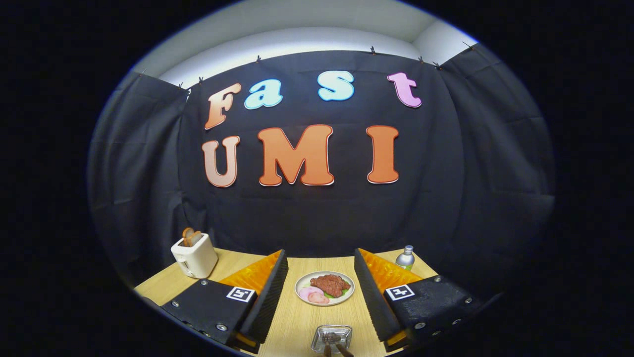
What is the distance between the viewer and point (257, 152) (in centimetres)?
72.3

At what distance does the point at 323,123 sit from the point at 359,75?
15.18 inches

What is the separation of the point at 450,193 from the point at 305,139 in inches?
33.17

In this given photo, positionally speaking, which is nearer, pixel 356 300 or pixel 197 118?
pixel 356 300

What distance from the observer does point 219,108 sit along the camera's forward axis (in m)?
0.731

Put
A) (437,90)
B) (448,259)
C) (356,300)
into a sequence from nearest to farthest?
(356,300), (437,90), (448,259)

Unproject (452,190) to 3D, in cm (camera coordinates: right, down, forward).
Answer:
(73.3, 3.6, 69.0)

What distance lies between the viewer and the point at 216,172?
2.535 ft

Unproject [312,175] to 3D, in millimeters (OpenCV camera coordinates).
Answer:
(-40, -47, 721)

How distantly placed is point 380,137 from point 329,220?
50.5 centimetres

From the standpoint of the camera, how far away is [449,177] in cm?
68.3

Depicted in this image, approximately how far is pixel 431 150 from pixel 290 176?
0.730 meters

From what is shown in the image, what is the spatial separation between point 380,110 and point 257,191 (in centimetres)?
74.6

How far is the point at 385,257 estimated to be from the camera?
2.043 ft

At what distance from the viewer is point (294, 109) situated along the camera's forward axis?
27.01 inches

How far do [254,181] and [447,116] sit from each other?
1.123 meters

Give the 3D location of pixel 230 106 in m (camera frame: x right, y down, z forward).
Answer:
(-0.530, -0.517, 0.723)

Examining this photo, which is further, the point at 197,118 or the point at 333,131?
the point at 197,118

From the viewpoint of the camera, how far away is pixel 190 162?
0.780 metres

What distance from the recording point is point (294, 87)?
680 millimetres

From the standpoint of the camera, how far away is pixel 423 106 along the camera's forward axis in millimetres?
636

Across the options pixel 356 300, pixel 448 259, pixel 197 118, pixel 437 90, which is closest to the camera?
pixel 356 300

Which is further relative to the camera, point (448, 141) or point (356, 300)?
point (448, 141)
